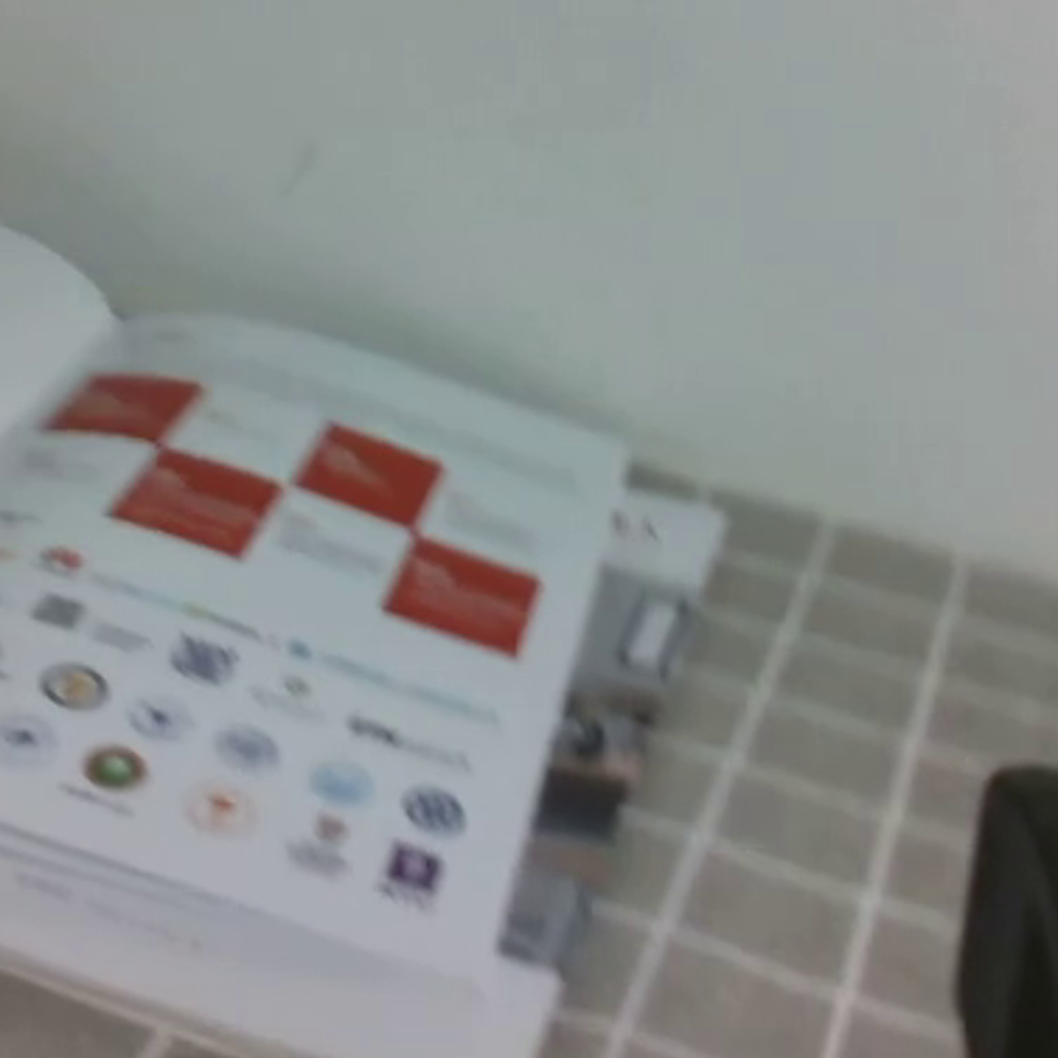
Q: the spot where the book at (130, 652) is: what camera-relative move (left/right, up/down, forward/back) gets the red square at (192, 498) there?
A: 0.008 meters to the left / 0.043 meters down / 0.075 meters back
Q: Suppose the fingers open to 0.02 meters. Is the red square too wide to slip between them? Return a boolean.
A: true
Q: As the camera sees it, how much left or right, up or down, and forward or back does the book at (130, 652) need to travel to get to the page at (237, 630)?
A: 0.029 meters to the right / 0.004 meters up / 0.020 meters forward
